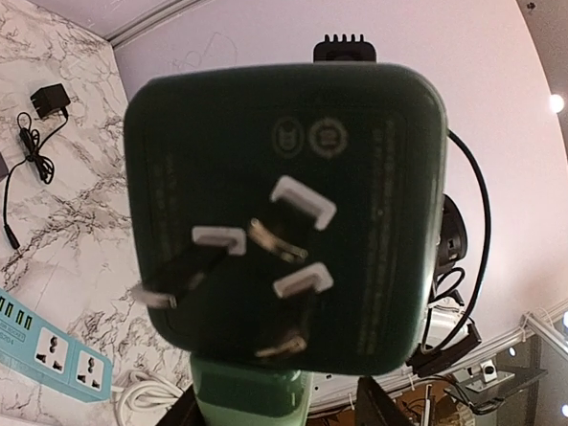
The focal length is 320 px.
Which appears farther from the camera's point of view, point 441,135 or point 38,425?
point 38,425

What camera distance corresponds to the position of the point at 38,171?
1.010ft

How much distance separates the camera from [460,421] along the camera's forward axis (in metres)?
2.183

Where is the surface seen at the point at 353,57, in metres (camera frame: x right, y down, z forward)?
(0.041, -0.090, 0.171)

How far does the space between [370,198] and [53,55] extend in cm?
55.4

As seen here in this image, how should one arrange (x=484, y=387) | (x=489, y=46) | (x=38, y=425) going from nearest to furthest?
(x=38, y=425) < (x=489, y=46) < (x=484, y=387)

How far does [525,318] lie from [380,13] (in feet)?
2.674

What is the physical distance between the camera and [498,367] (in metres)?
0.666

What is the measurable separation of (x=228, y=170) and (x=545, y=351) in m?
0.910

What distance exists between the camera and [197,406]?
75 mm

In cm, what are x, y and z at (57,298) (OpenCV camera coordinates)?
(-24.3, 8.9, 28.0)

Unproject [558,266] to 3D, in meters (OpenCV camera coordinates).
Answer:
(0.724, 0.132, 0.631)

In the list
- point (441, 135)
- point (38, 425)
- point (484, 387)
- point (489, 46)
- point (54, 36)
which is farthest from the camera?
point (484, 387)

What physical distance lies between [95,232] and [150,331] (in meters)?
0.164

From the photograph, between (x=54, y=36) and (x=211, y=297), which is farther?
(x=54, y=36)

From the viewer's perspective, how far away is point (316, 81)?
0.045m

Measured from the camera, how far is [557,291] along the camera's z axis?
0.641 metres

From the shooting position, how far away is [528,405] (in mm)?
2484

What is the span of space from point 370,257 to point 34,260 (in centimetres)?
35.0

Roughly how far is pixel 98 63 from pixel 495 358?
3.788 feet

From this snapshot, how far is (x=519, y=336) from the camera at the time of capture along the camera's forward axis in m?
0.652

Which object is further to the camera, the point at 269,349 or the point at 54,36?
the point at 54,36

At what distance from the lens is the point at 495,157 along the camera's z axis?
60.4cm
